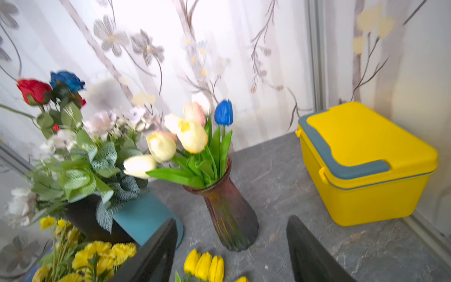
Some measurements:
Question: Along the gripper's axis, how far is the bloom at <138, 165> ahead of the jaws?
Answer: 0.126 meters

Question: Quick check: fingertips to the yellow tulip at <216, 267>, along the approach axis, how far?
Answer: 0.124 meters

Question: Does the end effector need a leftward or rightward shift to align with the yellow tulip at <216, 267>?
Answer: left

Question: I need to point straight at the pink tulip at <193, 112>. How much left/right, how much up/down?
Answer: left 0.060 meters and up 0.006 meters

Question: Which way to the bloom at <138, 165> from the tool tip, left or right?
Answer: left

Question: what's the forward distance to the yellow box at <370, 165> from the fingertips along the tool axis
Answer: 0.155 meters

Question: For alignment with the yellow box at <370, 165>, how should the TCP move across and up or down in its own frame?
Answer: right 0.232 meters and down 0.068 meters

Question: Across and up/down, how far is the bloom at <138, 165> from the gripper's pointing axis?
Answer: left 0.133 meters and down 0.049 meters

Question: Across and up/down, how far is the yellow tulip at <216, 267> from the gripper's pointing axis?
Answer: left 0.027 meters and down 0.296 meters

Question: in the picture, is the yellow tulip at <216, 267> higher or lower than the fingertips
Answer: lower

